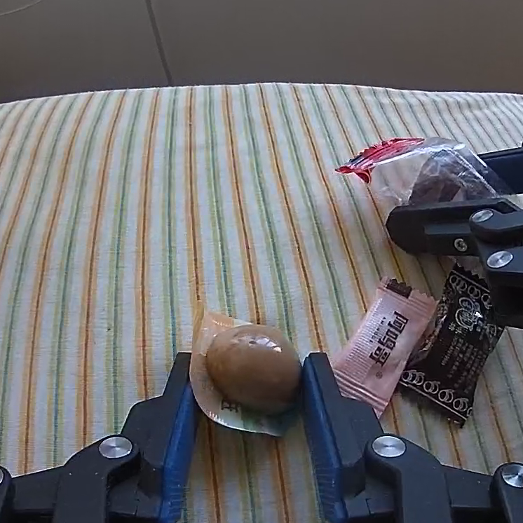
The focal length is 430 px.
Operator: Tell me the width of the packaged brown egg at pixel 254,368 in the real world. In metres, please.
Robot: 0.029
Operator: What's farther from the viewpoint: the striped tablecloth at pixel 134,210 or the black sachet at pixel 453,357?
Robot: striped tablecloth
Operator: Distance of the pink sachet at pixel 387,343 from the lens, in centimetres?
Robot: 13.3
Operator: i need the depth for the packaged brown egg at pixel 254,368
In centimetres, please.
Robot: 10.8
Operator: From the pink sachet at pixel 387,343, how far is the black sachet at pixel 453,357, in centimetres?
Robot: 2.3
